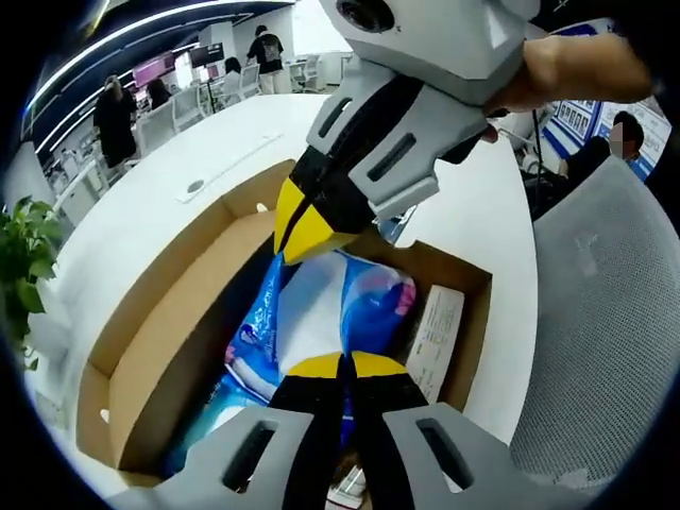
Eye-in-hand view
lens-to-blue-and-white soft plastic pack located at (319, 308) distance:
13.2cm
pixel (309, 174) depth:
11.0cm
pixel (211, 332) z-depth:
12.1cm
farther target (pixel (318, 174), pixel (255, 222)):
pixel (255, 222)
